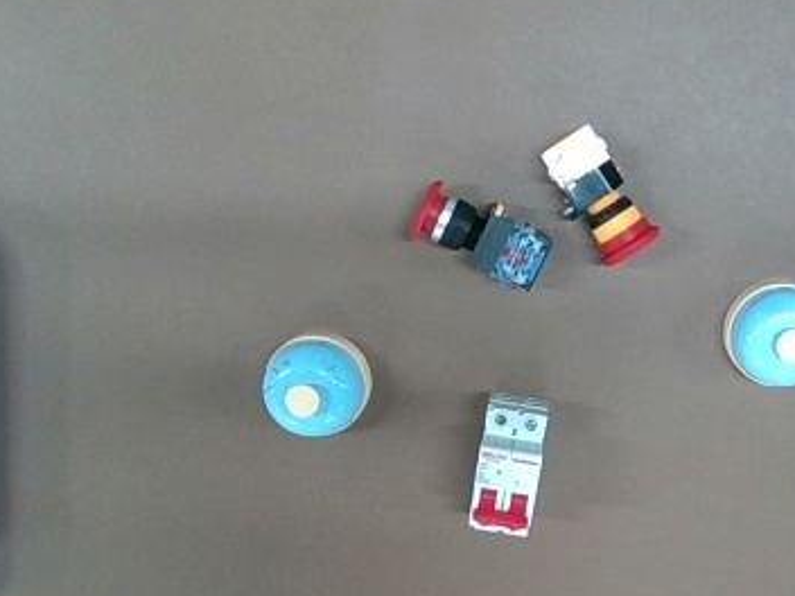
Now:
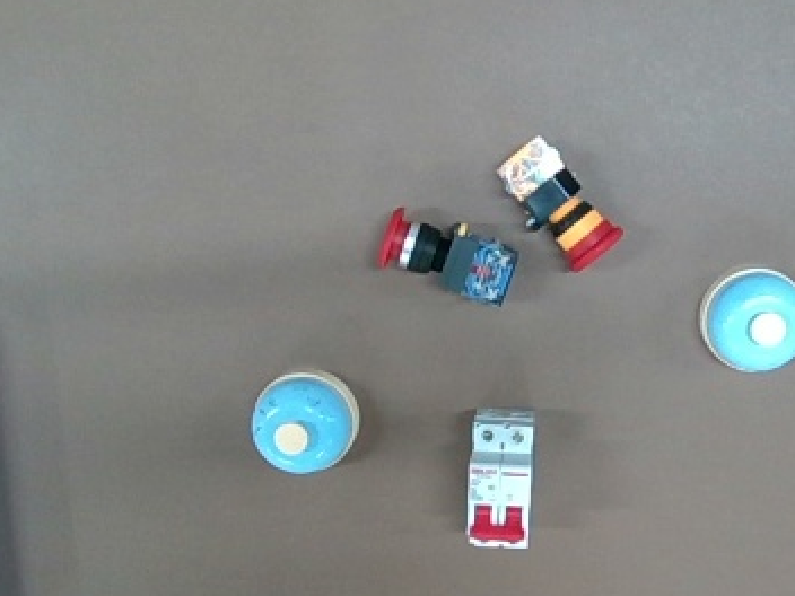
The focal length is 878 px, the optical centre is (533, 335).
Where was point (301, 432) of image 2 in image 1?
[313, 395]
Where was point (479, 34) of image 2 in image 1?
[539, 15]
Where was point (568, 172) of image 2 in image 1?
[612, 165]
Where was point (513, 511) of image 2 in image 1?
[519, 498]
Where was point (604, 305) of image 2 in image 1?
[631, 302]
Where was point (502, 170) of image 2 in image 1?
[546, 155]
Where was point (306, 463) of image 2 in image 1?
[313, 427]
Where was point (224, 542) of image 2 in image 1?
[221, 497]
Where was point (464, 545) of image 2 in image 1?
[464, 526]
